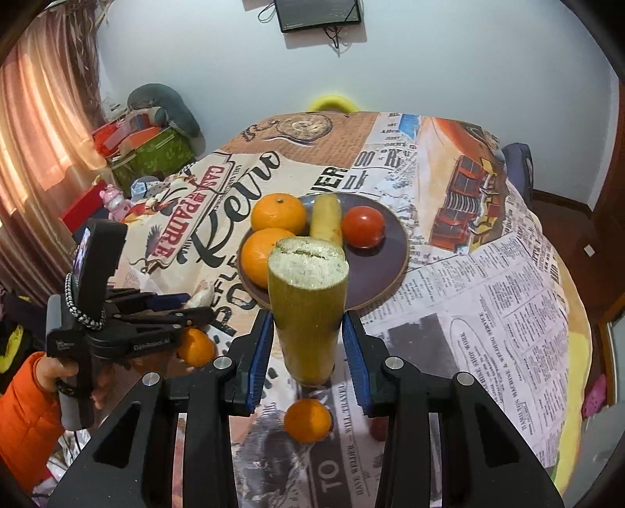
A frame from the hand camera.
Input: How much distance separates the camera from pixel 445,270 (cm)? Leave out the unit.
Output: 22.9
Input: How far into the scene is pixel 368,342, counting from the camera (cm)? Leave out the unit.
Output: 9.0
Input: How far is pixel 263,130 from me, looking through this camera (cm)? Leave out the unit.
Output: 51.2
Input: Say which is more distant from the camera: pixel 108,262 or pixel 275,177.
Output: pixel 275,177
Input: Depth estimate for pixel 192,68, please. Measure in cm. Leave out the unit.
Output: 101.7
